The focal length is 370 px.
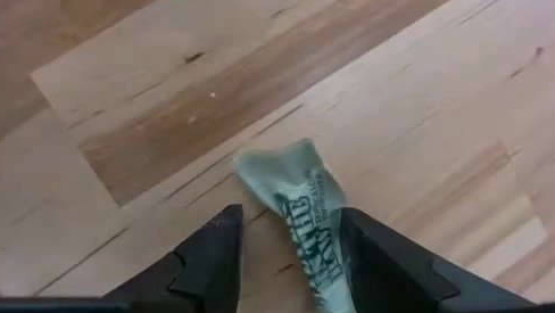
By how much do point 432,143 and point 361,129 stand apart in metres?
0.026

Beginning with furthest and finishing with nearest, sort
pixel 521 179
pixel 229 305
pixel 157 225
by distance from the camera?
pixel 521 179 > pixel 157 225 > pixel 229 305

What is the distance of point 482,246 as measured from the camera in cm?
13.0

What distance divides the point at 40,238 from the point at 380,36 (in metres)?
0.120

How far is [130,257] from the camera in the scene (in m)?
0.109

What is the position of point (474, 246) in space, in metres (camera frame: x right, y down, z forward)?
(0.068, 0.031, 0.130)

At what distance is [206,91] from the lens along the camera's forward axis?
0.361 ft

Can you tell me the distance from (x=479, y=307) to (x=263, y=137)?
74 millimetres

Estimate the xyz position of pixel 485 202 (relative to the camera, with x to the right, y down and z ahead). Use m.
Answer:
(0.072, 0.016, 0.129)

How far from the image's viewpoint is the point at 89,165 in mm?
105

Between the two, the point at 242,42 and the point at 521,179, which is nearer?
the point at 242,42

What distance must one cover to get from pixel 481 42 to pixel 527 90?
2.4cm

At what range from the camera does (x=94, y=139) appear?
0.344 feet

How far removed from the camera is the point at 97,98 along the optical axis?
10.4cm

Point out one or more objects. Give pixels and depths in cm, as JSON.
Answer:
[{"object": "crumpled packet", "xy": [306, 222], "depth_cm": 11.2}]

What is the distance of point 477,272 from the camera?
0.428ft

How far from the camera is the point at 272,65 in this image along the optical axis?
0.113 m

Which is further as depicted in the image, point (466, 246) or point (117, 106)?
point (466, 246)
